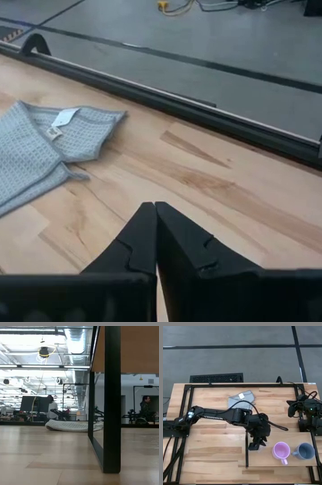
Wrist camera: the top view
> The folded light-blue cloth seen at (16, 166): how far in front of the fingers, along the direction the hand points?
Close to 28.4 cm.
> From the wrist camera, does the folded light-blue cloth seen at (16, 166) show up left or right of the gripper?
That's left.
